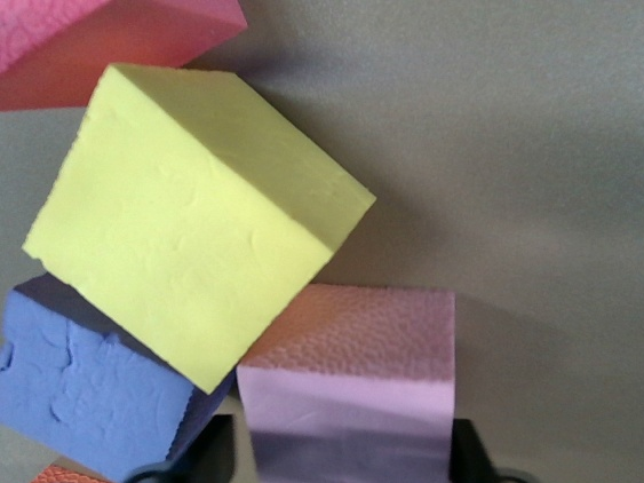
depth to the yellow block at (189,258) (centimetres) ... 10.8
the yellow block at (189,258) in-plane gripper correction (centimetres; count right and up as positive) ... (-3.4, +7.2)
